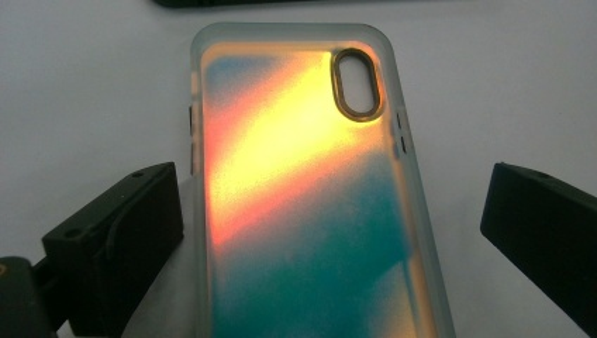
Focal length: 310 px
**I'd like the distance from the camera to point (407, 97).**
0.124 m

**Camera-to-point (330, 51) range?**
0.124 m

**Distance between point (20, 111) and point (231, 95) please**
0.068 m

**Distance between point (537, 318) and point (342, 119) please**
0.098 m

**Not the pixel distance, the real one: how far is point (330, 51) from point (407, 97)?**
0.037 m

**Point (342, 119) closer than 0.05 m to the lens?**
No

